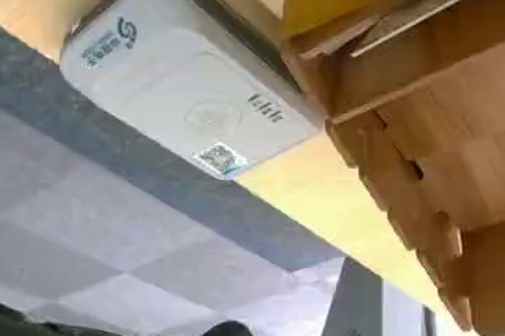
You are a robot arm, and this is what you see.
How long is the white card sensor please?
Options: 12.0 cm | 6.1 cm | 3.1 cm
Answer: 12.0 cm
